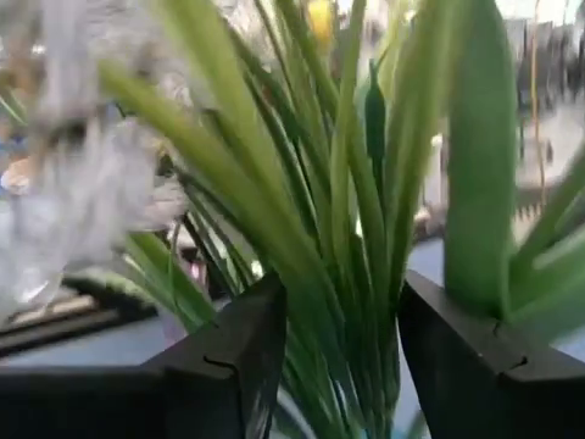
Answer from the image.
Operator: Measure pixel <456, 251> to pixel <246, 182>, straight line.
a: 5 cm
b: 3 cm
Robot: a
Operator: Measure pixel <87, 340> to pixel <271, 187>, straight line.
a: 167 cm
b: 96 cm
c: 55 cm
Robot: c
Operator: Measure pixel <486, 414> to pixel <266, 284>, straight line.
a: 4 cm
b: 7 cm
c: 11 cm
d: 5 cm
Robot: d
